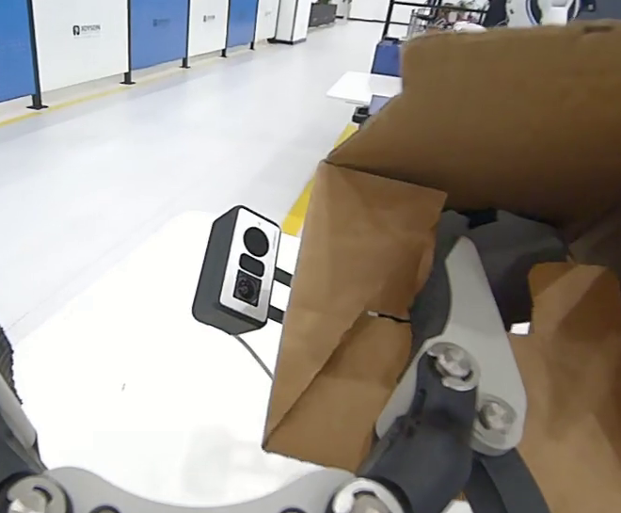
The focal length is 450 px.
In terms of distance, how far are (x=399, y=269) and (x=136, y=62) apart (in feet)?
16.280

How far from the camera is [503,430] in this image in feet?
0.300

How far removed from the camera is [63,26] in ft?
10.758

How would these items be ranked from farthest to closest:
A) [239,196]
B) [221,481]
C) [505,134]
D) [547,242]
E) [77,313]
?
[239,196] → [77,313] → [221,481] → [547,242] → [505,134]

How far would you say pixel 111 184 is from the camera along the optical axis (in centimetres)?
238.0

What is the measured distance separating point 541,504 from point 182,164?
9.603ft

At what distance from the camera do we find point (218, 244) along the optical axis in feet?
0.839

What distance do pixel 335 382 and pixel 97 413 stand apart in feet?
1.315

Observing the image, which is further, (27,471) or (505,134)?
(505,134)

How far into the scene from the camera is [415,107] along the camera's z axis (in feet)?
0.353

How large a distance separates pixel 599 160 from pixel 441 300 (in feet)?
0.166

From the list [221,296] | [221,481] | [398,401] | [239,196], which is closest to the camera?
[398,401]

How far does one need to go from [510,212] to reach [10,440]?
0.143m

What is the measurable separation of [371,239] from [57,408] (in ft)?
1.427

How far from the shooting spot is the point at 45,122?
305.2 centimetres

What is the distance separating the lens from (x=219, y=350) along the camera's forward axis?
0.557m

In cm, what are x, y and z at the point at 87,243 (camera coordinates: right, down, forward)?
(-98.3, -4.9, 186.1)

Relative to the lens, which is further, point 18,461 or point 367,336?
point 367,336

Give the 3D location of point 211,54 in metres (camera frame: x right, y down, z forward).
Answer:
(-1.296, -2.762, 5.834)

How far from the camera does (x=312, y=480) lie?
2.73 inches

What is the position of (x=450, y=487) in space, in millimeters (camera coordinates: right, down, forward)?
(21, 35, 77)

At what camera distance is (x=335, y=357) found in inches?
5.17

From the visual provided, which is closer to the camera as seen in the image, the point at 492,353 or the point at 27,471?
the point at 27,471
